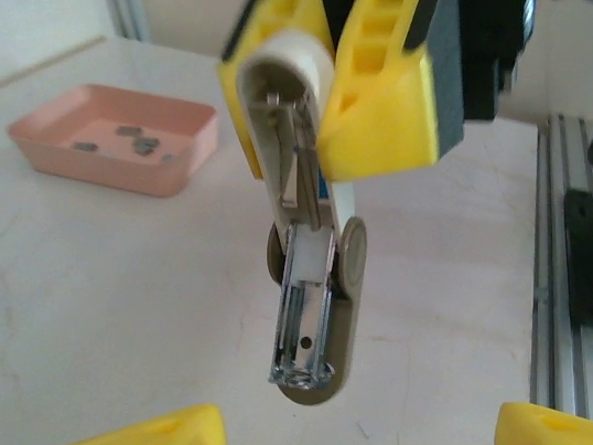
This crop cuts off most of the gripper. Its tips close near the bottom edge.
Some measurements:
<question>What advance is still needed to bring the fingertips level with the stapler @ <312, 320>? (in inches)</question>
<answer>2.0 inches</answer>
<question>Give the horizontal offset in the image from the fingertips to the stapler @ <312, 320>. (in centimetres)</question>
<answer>left: 1.5 centimetres</answer>
